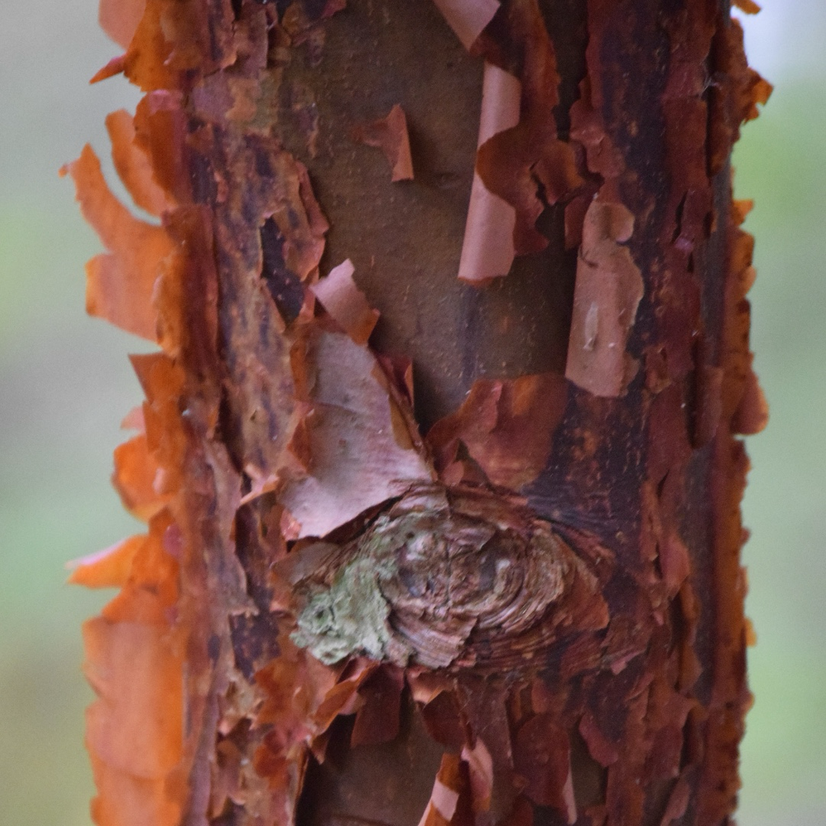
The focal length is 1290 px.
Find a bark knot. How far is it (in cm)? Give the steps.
Location: (440, 585)
Endpoints: (294, 597), (591, 575)
Span in the image = √((591 - 294)² + (597 - 575)²) = 298 px
Real span ≈ 4.9 cm
Distance = focal length × real span / span in the image = 1290 × 4.9 / 298 = 21.2 cm
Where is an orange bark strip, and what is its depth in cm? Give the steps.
Location: (485, 203)
Endpoints: (483, 283), (499, 69)
Span in the image = √((499 - 483)² + (283 - 69)²) = 215 px
Real span ≈ 3.4 cm
Distance = focal length × real span / span in the image = 1290 × 3.4 / 215 = 20.4 cm
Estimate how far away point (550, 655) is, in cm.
21.6
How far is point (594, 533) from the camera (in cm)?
21.6
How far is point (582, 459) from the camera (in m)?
0.22
